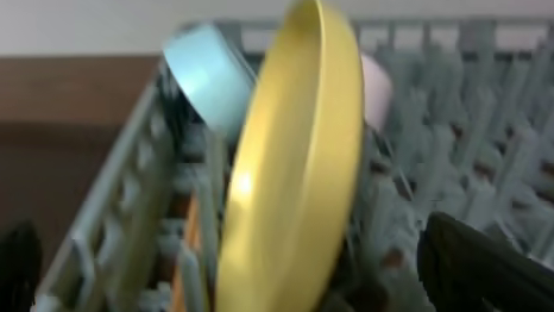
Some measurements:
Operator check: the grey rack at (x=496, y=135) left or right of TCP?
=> My answer: right.
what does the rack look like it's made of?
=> probably plastic
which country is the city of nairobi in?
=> kenya
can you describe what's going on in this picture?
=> a yellow dish-like object stands on edge in a grey rack with rows of upright prongs, with a light blue item and a pinkish one behind it. the rack sits on a dark brown surface near a pale wall. dark shapes that look like gripper fingers poke in at the left and right edges.
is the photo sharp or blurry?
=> pretty blurry
